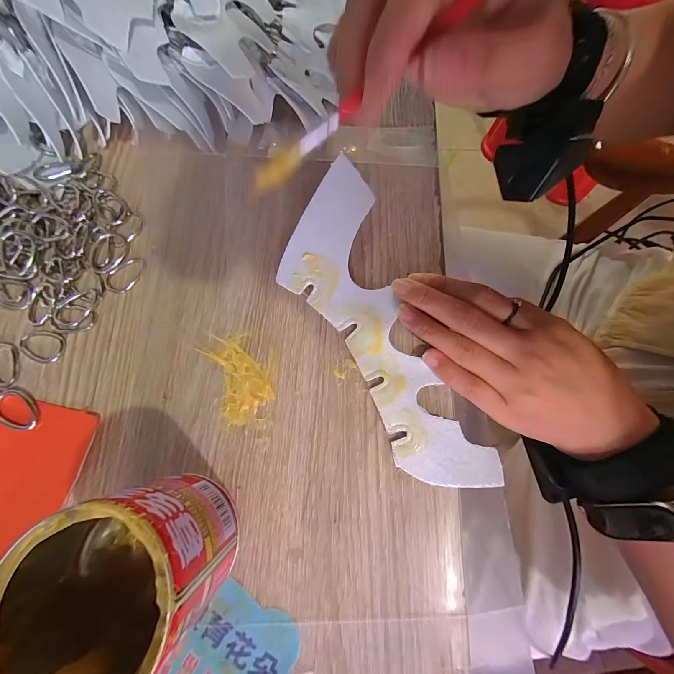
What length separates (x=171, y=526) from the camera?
116mm

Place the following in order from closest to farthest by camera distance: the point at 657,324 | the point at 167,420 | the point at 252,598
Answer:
the point at 252,598
the point at 167,420
the point at 657,324

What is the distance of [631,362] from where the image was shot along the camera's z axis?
30.7 cm

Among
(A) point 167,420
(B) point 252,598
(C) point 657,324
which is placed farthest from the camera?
(C) point 657,324

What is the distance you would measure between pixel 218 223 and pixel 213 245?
0.68 inches

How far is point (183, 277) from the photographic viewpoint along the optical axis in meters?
0.207

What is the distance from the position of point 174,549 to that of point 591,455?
0.216 meters

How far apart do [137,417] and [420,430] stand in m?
0.165

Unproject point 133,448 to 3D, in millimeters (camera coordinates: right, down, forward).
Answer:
(-116, 64, 180)

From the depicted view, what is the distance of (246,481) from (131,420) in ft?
0.254

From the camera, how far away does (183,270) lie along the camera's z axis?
209 mm

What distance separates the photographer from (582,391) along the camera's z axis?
0.172 m

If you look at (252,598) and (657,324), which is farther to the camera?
(657,324)

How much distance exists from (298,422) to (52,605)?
0.120 metres

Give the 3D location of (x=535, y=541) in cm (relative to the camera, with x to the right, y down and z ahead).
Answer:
(20.3, 20.9, 32.3)

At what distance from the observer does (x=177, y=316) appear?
20.0 centimetres

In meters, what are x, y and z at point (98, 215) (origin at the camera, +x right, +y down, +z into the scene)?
(-0.165, -0.084, 0.214)

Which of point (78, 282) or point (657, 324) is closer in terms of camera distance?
point (78, 282)

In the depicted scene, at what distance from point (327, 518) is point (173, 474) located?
0.089 metres

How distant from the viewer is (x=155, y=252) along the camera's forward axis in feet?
0.701

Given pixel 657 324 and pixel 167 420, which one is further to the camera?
pixel 657 324

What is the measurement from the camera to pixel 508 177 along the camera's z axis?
17.4cm

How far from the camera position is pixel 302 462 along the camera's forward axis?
0.584 feet
